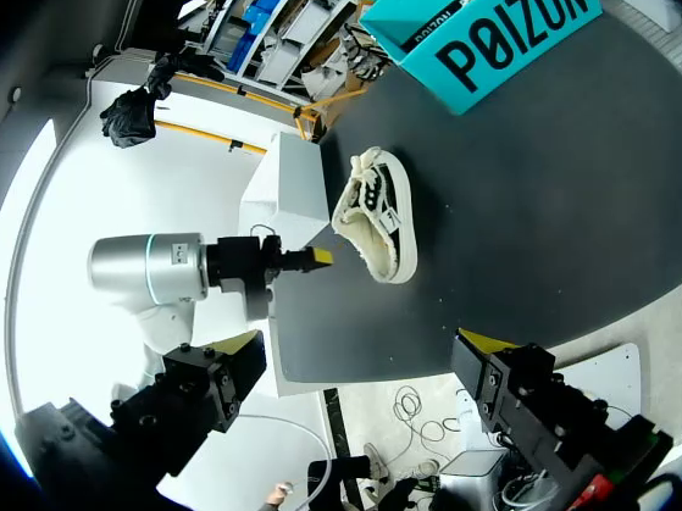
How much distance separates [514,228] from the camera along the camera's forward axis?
278 millimetres

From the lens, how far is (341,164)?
0.640m

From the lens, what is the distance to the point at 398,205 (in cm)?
41.2

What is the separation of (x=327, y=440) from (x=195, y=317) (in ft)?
4.146

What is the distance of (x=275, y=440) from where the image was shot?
1.365 m

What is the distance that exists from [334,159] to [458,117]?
0.380m

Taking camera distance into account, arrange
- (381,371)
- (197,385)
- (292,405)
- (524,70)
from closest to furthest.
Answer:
1. (197,385)
2. (524,70)
3. (381,371)
4. (292,405)

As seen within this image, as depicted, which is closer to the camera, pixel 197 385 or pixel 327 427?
pixel 197 385

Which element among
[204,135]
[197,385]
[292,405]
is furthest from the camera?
[292,405]

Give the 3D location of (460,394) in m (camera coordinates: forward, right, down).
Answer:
(0.892, 0.493, 0.600)

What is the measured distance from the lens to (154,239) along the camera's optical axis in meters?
0.277

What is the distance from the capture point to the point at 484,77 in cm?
27.7

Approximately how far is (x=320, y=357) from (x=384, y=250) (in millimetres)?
347

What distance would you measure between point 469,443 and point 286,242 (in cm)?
111.0

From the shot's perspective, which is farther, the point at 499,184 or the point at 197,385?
the point at 499,184

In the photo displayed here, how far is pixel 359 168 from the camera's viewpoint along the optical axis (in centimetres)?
43.9

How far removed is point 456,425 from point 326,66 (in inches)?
111.91

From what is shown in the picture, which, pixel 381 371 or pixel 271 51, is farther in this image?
pixel 271 51

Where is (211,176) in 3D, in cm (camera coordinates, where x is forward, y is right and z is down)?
(178.6, -103.3, -61.1)

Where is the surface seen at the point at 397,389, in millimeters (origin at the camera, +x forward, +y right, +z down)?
(1296, 304, 766)

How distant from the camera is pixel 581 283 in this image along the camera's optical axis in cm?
19.6

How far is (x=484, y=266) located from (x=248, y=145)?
5.225 ft

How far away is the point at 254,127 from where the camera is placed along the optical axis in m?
2.091
